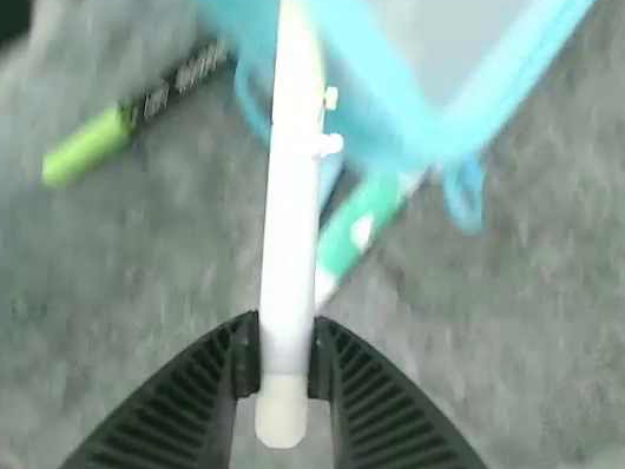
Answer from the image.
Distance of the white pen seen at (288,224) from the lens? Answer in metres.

Approximately 0.124 m.

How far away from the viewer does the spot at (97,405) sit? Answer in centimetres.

I'd estimate 25.3 cm.

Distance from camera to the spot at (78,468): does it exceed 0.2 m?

Nope

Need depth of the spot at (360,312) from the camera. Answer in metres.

I'd say 0.244 m.

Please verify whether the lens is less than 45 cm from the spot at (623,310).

Yep

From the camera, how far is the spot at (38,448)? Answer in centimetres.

That's 25.7 cm.

